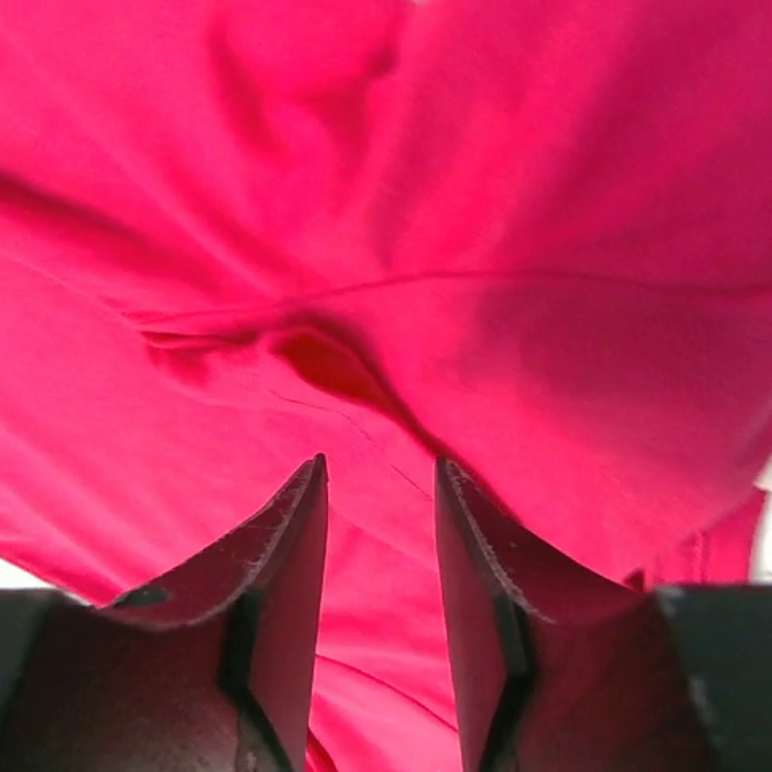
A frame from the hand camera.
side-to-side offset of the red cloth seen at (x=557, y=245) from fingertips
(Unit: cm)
right: 4.2 cm
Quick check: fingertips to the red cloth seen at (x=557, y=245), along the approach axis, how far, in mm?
41 mm
